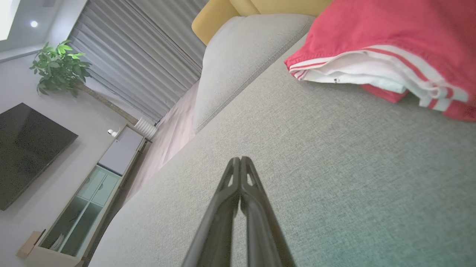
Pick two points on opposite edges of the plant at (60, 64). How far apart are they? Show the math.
Real size ≈ 72.2 cm
Edge pixels: (58, 90), (62, 41)
Size in the image = √((62 - 58)² + (90 - 41)²) = 49 px
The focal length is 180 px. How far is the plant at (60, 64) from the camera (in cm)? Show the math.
Distance = focal length × real size / size in the image = 180 × 72.2 / 49 = 265.2 cm
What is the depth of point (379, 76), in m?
0.141
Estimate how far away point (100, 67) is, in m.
3.288
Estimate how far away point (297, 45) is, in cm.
36.0
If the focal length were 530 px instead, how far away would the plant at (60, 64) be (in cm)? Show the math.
Distance = focal length × real size / size in the image = 530 × 72.2 / 49 = 780.9 cm
